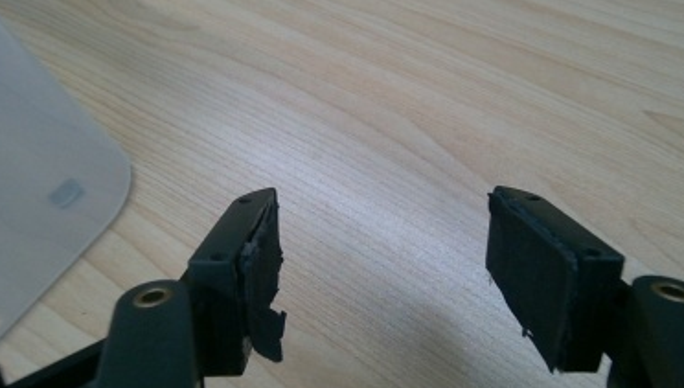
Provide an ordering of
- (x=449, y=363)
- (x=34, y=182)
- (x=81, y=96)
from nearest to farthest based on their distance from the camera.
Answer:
(x=449, y=363) < (x=34, y=182) < (x=81, y=96)

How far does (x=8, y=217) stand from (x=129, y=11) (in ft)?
0.424

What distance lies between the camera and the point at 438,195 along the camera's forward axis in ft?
0.511

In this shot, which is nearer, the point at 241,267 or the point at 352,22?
the point at 241,267

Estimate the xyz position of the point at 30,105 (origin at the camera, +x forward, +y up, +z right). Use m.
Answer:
(0.193, 0.043, -0.150)

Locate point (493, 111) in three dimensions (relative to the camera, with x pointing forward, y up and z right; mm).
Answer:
(173, 36, 67)

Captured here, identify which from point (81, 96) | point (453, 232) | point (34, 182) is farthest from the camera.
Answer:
point (81, 96)

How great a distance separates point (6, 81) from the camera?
7.98 inches

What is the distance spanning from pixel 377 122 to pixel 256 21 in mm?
95

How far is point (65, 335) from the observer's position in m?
0.141

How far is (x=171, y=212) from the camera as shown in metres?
0.161

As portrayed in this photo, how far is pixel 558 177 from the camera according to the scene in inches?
6.12

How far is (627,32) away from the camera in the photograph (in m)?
0.190

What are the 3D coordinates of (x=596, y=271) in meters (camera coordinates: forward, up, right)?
(0.065, -0.013, 0.042)

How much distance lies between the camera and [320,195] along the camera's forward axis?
0.524 feet

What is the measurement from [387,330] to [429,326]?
0.56 inches

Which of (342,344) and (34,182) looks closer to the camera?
(342,344)

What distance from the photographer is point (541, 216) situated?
3.18 inches

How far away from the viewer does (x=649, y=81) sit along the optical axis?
0.572ft

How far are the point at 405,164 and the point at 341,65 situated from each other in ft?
0.211

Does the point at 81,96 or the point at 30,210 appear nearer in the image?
the point at 30,210

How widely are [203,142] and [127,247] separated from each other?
0.174 feet
